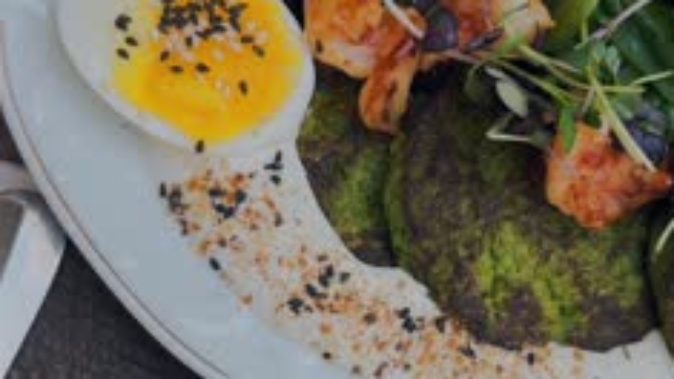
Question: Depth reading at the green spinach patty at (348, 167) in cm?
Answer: 54.2

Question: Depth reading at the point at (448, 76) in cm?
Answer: 54.0

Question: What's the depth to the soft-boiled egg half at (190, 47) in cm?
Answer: 53.0

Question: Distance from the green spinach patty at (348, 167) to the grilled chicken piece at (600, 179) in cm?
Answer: 5.7

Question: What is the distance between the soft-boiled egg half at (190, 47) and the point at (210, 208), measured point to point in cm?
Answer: 3.6

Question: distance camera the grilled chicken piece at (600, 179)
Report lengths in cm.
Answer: 52.2

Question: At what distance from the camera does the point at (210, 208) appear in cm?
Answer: 54.0

